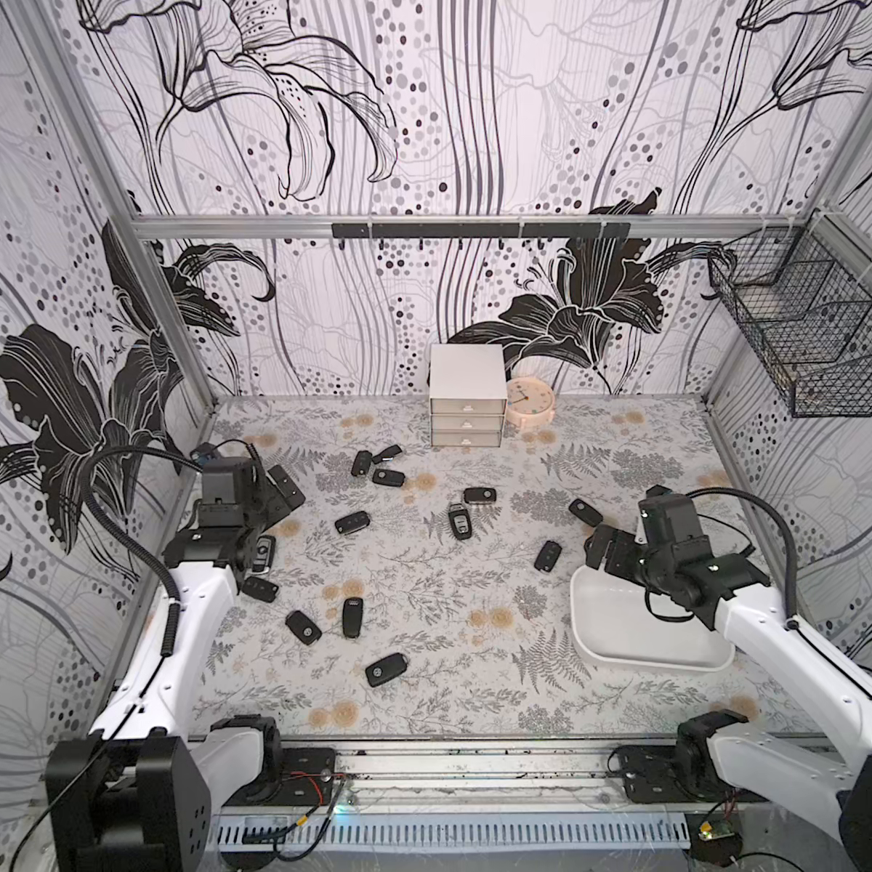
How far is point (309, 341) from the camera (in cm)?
115.6
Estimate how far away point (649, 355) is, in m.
1.196
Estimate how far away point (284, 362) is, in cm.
119.5
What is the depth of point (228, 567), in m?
0.550
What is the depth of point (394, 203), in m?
0.925
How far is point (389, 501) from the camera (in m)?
1.061
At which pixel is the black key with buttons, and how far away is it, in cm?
(360, 519), 101.9 cm
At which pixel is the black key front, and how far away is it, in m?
(382, 671), 0.835 m
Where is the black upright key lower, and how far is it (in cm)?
(352, 607), 90.3 cm
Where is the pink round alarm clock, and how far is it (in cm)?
(528, 399), 119.5 cm
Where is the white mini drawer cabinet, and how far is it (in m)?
(468, 381), 1.069 m
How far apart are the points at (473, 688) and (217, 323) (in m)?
0.860
